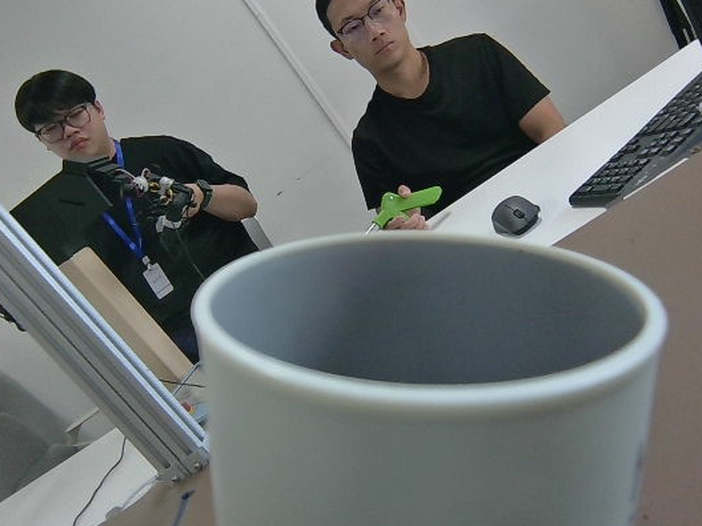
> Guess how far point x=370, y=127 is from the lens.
150.7cm
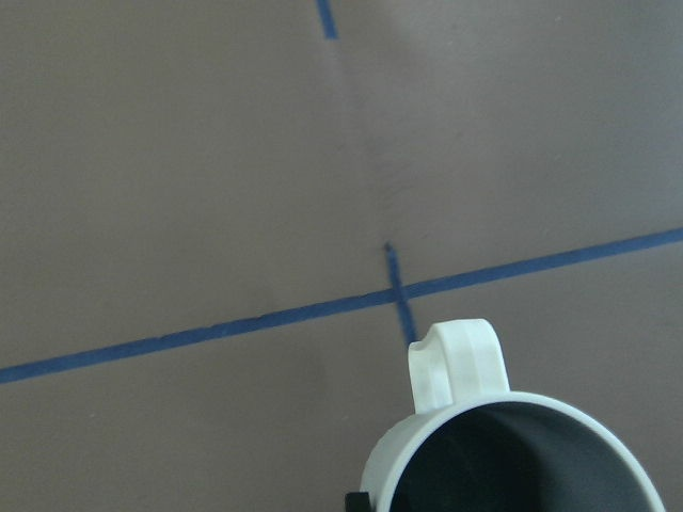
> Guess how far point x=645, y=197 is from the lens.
40.1cm
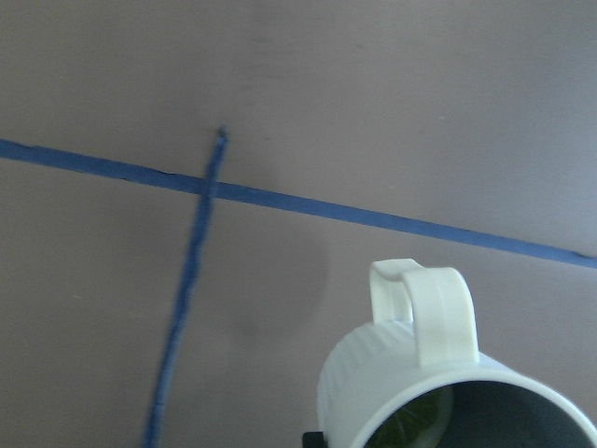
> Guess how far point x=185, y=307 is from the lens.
25.2cm
